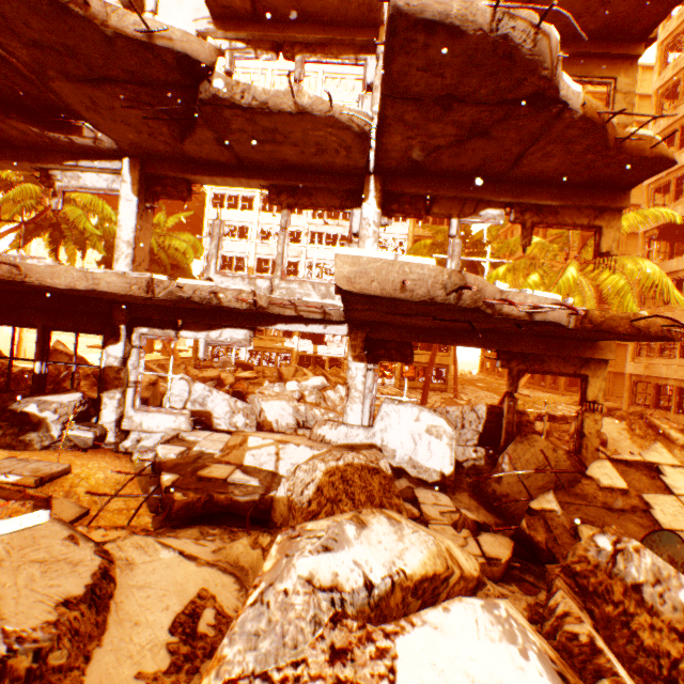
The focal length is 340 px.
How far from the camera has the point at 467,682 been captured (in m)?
1.42

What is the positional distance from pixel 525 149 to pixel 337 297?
13.5 feet

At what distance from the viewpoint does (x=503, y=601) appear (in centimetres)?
174

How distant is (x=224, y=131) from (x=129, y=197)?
9.63 feet

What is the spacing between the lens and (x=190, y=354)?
4841cm

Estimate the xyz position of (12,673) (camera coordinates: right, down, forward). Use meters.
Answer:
(-1.68, 1.69, 1.74)

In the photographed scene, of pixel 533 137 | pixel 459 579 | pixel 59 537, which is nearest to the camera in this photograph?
pixel 459 579

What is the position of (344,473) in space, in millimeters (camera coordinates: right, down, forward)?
(36, 1788, 4633)

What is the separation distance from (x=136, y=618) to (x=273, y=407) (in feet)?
21.0

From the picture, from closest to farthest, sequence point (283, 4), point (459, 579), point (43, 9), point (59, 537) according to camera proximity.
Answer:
point (459, 579) → point (59, 537) → point (43, 9) → point (283, 4)

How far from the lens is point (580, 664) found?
1703 mm

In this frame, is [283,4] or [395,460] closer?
[395,460]

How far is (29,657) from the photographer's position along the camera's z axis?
5.88 ft

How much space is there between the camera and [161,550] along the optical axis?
120 inches

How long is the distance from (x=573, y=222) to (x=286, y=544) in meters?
7.87

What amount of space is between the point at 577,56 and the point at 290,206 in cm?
650

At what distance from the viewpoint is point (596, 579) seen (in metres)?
2.37

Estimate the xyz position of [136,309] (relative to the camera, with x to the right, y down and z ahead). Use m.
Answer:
(-4.28, -0.68, 7.12)

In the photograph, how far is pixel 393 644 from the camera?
1582 millimetres

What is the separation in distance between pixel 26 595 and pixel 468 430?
7.53m

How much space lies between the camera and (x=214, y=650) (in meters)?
2.31

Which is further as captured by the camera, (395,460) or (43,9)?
(395,460)

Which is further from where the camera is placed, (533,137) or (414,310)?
(533,137)
